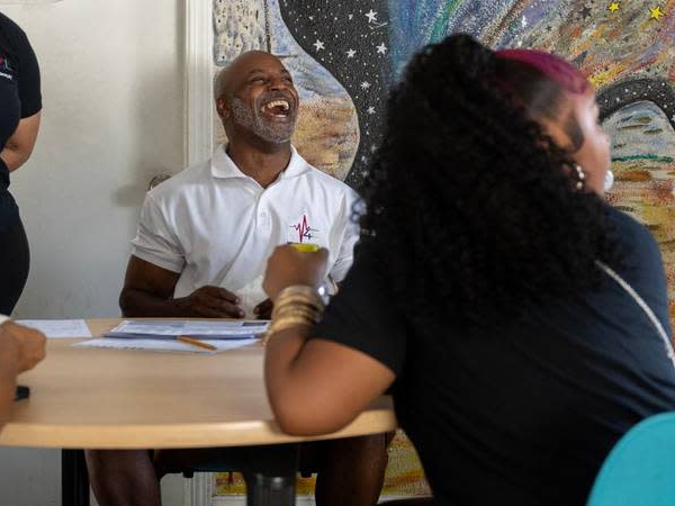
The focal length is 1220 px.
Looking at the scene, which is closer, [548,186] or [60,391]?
[548,186]

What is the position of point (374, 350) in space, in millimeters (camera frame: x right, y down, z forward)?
(48, 129, 1616)

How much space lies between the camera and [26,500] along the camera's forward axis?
3.96 metres

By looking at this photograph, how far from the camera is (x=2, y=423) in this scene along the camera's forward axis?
1.70 m

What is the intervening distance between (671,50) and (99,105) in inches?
70.7

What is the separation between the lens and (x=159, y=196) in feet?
10.9

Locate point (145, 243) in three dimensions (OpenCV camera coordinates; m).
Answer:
(-0.52, -0.03, 3.31)

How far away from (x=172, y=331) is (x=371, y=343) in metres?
1.02

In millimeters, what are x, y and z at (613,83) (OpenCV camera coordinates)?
(861, -528, 3815)

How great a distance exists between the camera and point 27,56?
10.9 ft

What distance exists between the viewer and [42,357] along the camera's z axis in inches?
77.1

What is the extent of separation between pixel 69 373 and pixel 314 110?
6.20 ft

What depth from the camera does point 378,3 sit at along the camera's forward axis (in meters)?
3.77

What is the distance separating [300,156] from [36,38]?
0.95m

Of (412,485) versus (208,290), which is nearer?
(208,290)

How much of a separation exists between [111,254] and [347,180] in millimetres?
790

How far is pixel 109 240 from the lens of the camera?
388 cm

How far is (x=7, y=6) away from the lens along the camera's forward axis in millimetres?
3794

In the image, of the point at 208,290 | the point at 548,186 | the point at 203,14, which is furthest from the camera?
the point at 203,14

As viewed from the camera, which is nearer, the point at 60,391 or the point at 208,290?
the point at 60,391

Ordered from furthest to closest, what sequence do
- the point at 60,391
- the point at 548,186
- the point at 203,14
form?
the point at 203,14 > the point at 60,391 > the point at 548,186

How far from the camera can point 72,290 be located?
12.8 feet

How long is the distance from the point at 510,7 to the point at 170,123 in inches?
44.2
